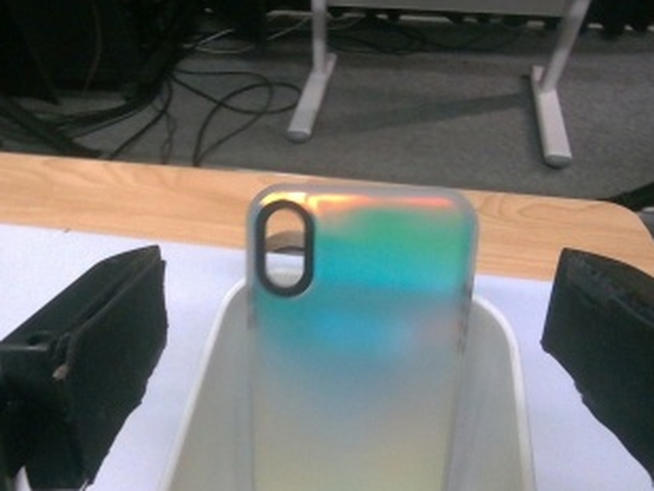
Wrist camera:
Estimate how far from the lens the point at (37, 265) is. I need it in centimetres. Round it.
roughly 29 centimetres
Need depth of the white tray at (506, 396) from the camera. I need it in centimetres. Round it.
roughly 14 centimetres
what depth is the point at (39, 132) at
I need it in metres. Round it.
roughly 1.31 metres
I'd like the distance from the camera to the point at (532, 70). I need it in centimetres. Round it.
roughly 159 centimetres
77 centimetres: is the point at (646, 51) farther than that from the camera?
yep
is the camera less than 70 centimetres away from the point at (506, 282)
yep
